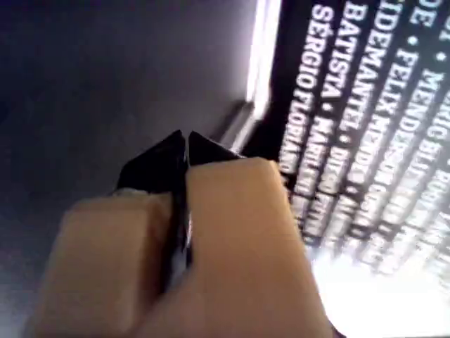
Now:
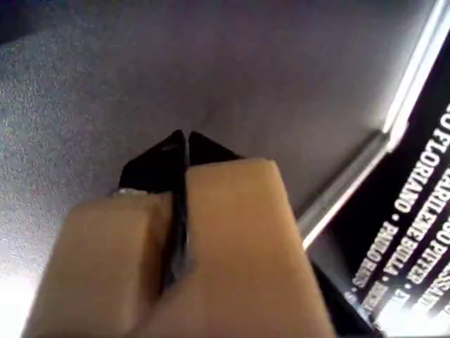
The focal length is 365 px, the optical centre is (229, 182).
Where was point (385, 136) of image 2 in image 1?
[250, 105]
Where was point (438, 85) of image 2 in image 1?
[287, 48]
